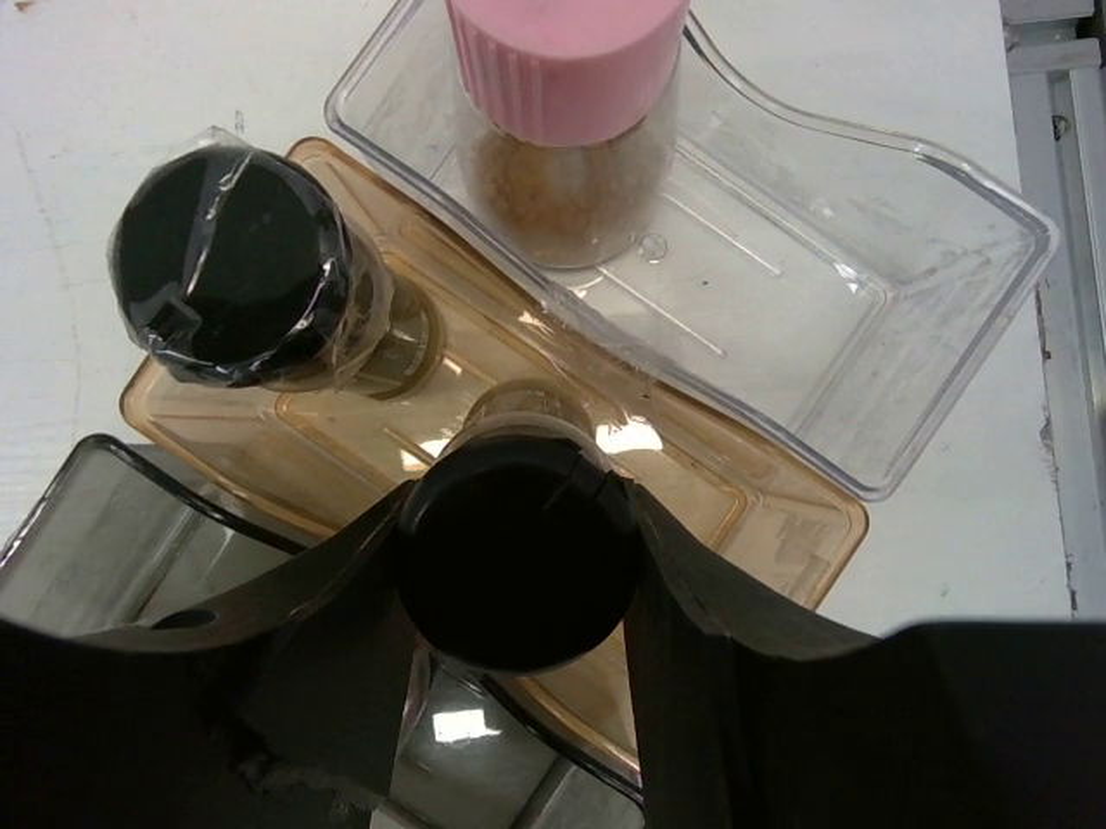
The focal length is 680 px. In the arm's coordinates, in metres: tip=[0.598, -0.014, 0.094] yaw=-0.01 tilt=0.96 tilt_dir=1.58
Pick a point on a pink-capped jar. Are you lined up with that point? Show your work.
Pink-capped jar: pixel (562, 71)
Going straight down, the gripper lands at: (524, 500)
Gap right in the image ~ 0.007 m
Gap up in the image ~ 0.075 m
Image right, in the arm's axes = (cos(yaw), sin(yaw)) = (cos(-0.01), sin(-0.01)) = (1.000, -0.010)
Image up, in the arm's axes = (-sin(yaw), cos(yaw)) = (0.010, 1.000)
Move = gap right * image right + gap up * image up = 0.007 * (1.000, -0.010) + 0.075 * (0.010, 1.000) = (0.008, 0.075) m
Goal = tip + move = (0.598, -0.014) + (0.008, 0.075) = (0.606, 0.061) m
Distance to move = sqrt(0.008**2 + 0.075**2) = 0.075 m
Lined up (within 0.02 m)? 0.075 >= 0.02, so no
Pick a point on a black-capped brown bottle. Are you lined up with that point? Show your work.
Black-capped brown bottle: pixel (521, 579)
Going straight down, the gripper lands at: (524, 500)
Gap right in the image ~ 0.002 m
Gap up in the image ~ -0.012 m
Image right, in the arm's axes = (cos(yaw), sin(yaw)) = (cos(-0.01), sin(-0.01)) = (1.000, -0.010)
Image up, in the arm's axes = (-sin(yaw), cos(yaw)) = (0.010, 1.000)
Move = gap right * image right + gap up * image up = 0.002 * (1.000, -0.010) + (-0.012) * (0.010, 1.000) = (0.002, -0.012) m
Goal = tip + move = (0.598, -0.014) + (0.002, -0.012) = (0.600, -0.026) m
Distance to move = sqrt(0.002**2 + (-0.012)**2) = 0.012 m
Lined up (within 0.02 m)? 0.012 < 0.02, so yes
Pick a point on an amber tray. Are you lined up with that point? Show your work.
Amber tray: pixel (769, 520)
Going straight down, the gripper lands at: (524, 500)
Gap right in the image ~ 0.069 m
Gap up in the image ~ -0.006 m
Image right, in the arm's axes = (cos(yaw), sin(yaw)) = (cos(-0.01), sin(-0.01)) = (1.000, -0.010)
Image up, in the arm's axes = (-sin(yaw), cos(yaw)) = (0.010, 1.000)
Move = gap right * image right + gap up * image up = 0.069 * (1.000, -0.010) + (-0.006) * (0.010, 1.000) = (0.069, -0.007) m
Goal = tip + move = (0.598, -0.014) + (0.069, -0.007) = (0.667, -0.021) m
Distance to move = sqrt(0.069**2 + (-0.007)**2) = 0.069 m
Lined up (within 0.02 m)? 0.069 >= 0.02, so no
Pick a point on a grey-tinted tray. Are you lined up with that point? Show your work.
Grey-tinted tray: pixel (104, 520)
Going straight down, the gripper lands at: (524, 500)
Gap right in the image ~ -0.111 m
Gap up in the image ~ -0.007 m
Image right, in the arm's axes = (cos(yaw), sin(yaw)) = (cos(-0.01), sin(-0.01)) = (1.000, -0.010)
Image up, in the arm's axes = (-sin(yaw), cos(yaw)) = (0.010, 1.000)
Move = gap right * image right + gap up * image up = -0.111 * (1.000, -0.010) + (-0.007) * (0.010, 1.000) = (-0.111, -0.006) m
Goal = tip + move = (0.598, -0.014) + (-0.111, -0.006) = (0.487, -0.020) m
Distance to move = sqrt((-0.111)**2 + (-0.006)**2) = 0.111 m
Lined up (within 0.02 m)? 0.111 >= 0.02, so no
